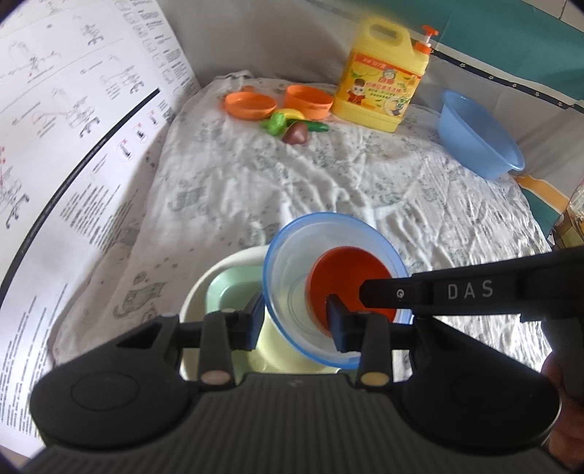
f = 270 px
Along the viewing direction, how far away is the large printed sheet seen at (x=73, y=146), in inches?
9.3 inches

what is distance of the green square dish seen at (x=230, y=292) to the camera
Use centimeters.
23.9 centimeters

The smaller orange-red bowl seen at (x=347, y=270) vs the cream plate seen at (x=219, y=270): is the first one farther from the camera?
No

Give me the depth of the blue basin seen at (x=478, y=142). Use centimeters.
44.8 centimeters

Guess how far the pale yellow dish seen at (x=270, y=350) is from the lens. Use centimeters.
21.0 centimeters

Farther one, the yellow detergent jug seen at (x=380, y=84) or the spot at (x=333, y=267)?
The yellow detergent jug seen at (x=380, y=84)

